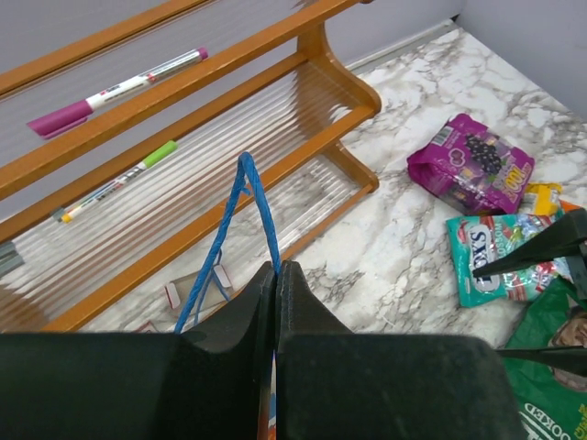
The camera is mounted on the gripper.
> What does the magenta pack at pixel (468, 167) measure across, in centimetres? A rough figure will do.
I'd put it at 16cm.
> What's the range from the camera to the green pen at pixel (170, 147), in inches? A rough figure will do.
Estimated at 16in.
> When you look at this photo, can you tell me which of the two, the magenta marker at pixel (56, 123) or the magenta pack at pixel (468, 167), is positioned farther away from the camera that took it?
Probably the magenta pack.
